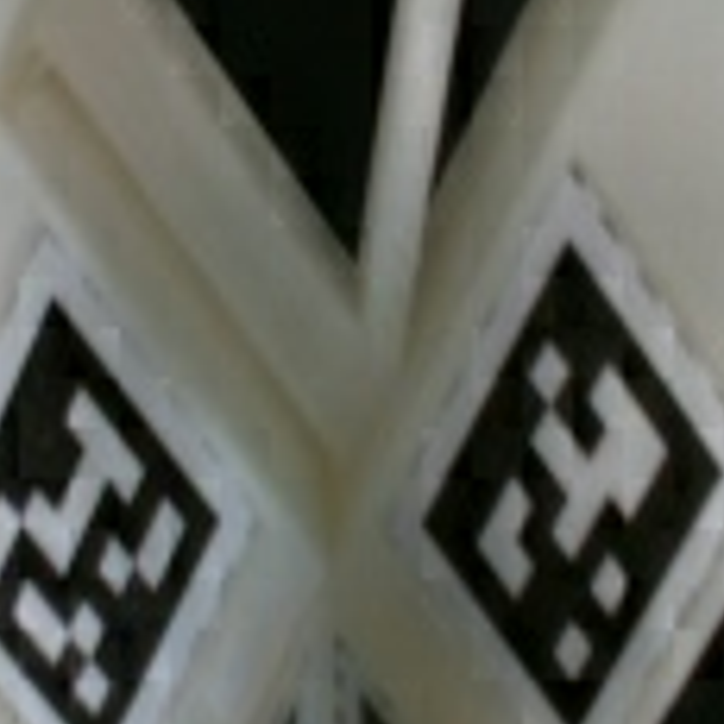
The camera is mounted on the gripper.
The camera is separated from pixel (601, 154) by 9.3 centimeters.
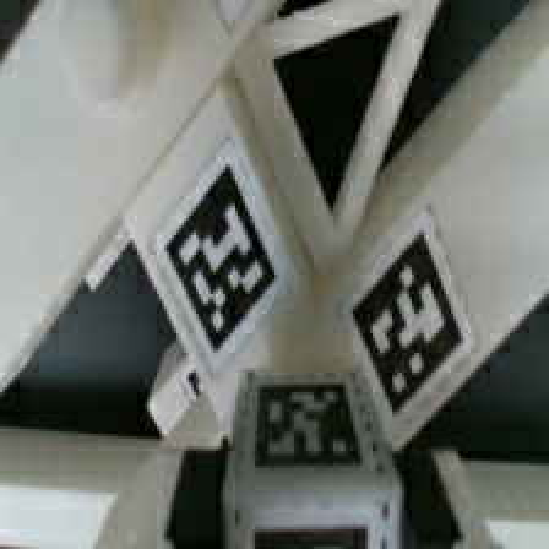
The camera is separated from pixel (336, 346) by 10.0 centimeters.
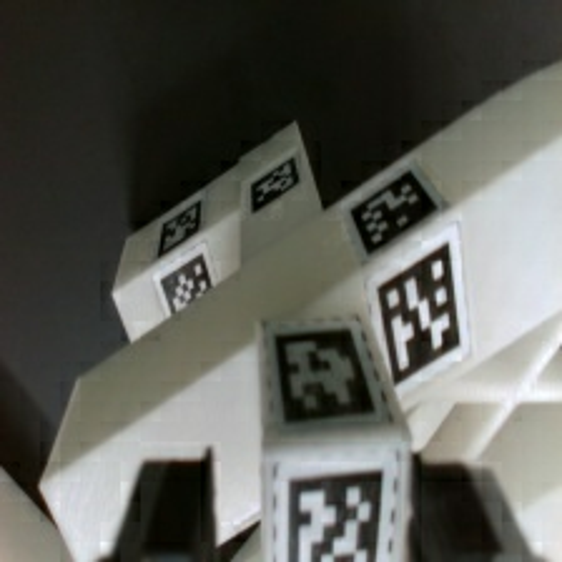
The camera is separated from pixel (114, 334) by 21.4 centimeters.
